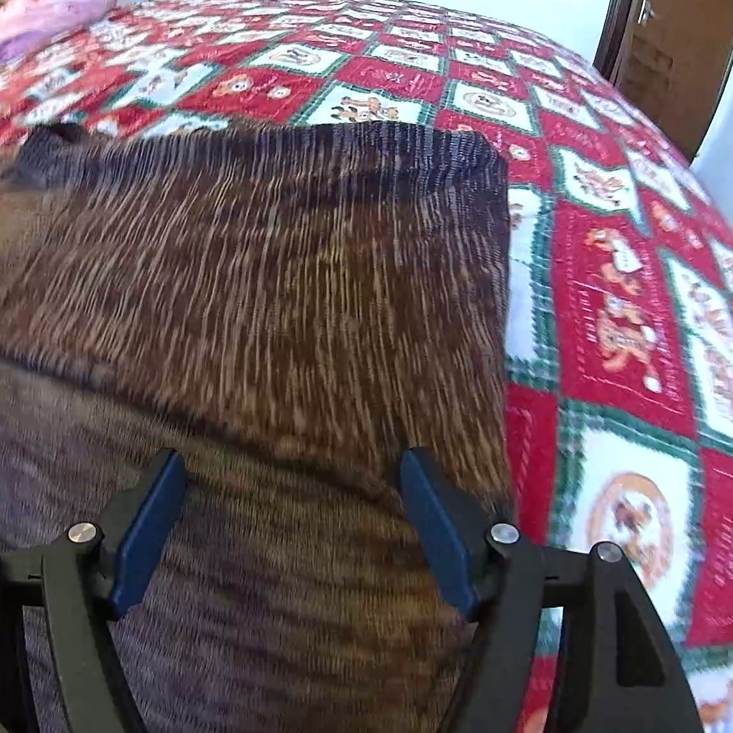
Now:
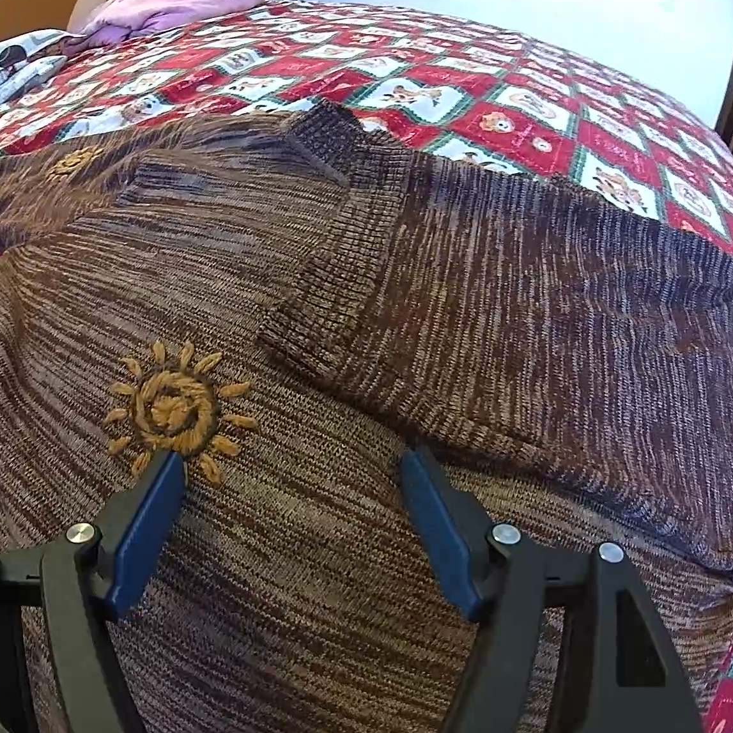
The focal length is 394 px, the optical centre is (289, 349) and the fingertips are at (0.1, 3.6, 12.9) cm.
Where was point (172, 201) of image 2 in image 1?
out of view
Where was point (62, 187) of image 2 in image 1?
out of view
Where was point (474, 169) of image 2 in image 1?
[138, 141]
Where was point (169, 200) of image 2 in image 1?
out of view
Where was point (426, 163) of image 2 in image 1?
[98, 150]
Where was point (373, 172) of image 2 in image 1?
[61, 171]
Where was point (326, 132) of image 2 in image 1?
[41, 150]
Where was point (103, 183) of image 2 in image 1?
out of view
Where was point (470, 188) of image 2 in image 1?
[131, 161]
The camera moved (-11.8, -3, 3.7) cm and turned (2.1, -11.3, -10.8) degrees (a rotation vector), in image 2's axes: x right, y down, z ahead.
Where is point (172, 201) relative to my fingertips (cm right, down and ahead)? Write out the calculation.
In image 1: out of view, so can't triangulate
Estimated depth ≈ 20.1 cm
Right of the camera ≈ -6.5 cm
Down from the camera ≈ -8.2 cm
From the fingertips = (right, down, depth) − fingertips = (-6.5, -8.2, 20.1) − (0.1, 3.6, 12.9) = (-6.6, -11.8, 7.2) cm
Is that point where the fingertips would close? no
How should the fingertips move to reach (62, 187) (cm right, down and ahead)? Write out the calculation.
In image 1: out of view, so can't triangulate
Estimated depth ≈ 24.7 cm
Right of the camera ≈ -17.5 cm
Down from the camera ≈ -12.5 cm
From the fingertips = (right, down, depth) − fingertips = (-17.5, -12.5, 24.7) − (0.1, 3.6, 12.9) = (-17.6, -16.1, 11.8) cm
Is that point where the fingertips would close? no
